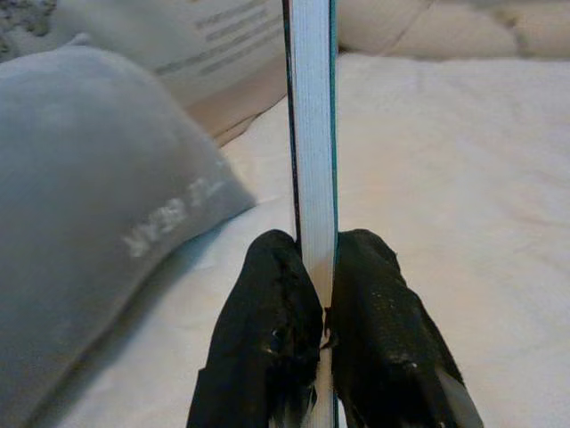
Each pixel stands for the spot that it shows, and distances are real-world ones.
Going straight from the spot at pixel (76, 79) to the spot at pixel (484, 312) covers 41 cm.
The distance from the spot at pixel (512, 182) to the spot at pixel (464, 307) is 23 cm.
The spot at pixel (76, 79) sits 30 cm from the camera.
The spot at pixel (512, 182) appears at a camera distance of 47 cm.
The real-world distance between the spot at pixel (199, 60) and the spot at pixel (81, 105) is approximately 32 cm.
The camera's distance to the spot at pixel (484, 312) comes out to 32 cm.
